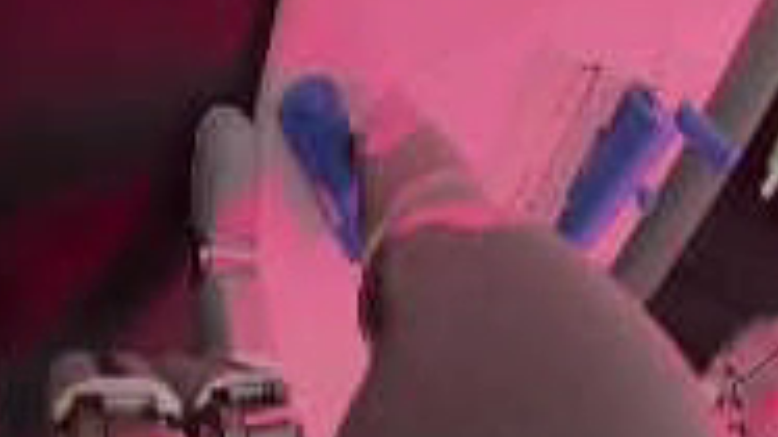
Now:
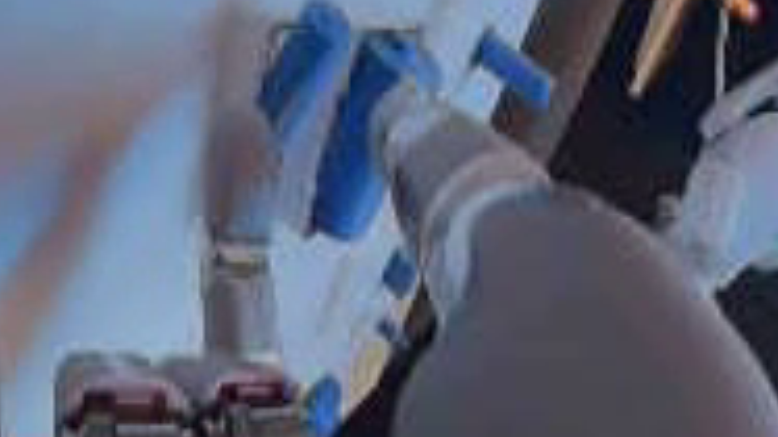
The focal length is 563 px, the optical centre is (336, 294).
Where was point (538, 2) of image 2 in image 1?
[713, 91]
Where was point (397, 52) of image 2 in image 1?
[645, 98]
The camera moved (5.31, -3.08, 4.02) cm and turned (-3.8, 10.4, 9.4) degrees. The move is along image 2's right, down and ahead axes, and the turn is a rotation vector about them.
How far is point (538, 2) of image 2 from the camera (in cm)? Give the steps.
Match in image 1: (713, 91)
Lens distortion: too large to triangulate
Depth ~ 34.2 cm
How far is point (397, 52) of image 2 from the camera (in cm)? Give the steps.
Match in image 1: (645, 98)
Lens distortion: too large to triangulate
Depth ~ 17.0 cm
